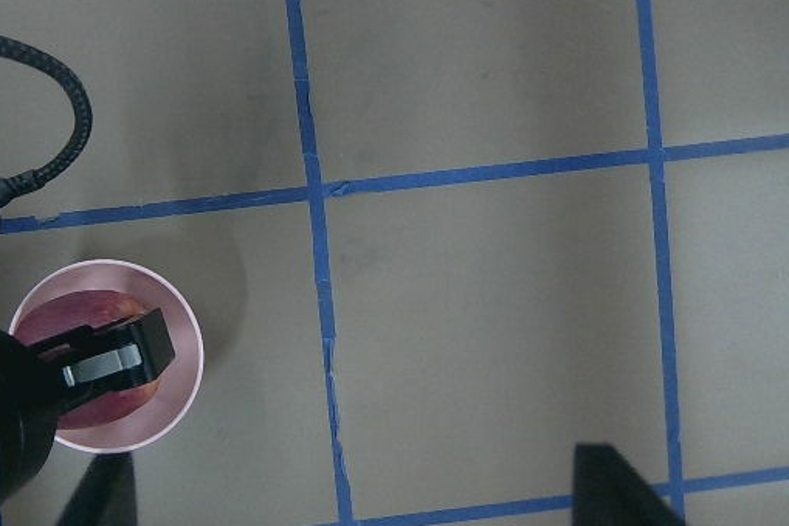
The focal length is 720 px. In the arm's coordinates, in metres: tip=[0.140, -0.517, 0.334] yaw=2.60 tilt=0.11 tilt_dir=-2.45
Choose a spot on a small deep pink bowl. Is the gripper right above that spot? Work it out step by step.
Small deep pink bowl: pixel (132, 432)
Spot straight below the gripper: (301, 289)
Gap right in the picture ≈ -0.109 m
Gap up in the picture ≈ -0.084 m
Picture right, in the arm's axes = (cos(yaw), sin(yaw)) = (cos(2.60), sin(2.60)) = (-0.857, 0.516)
Picture up, in the arm's axes = (-sin(yaw), cos(yaw)) = (-0.516, -0.857)
Move = gap right × picture right + gap up × picture up = -0.109 × (-0.857, 0.516) + (-0.084) × (-0.516, -0.857) = (0.137, 0.016) m
Target = tip + move = (0.140, -0.517) + (0.137, 0.016) = (0.277, -0.501) m
Length of the move = √(0.137² + 0.016²) = 0.138 m
Lined up (within 0.02 m)? 0.138 ≥ 0.02, so no
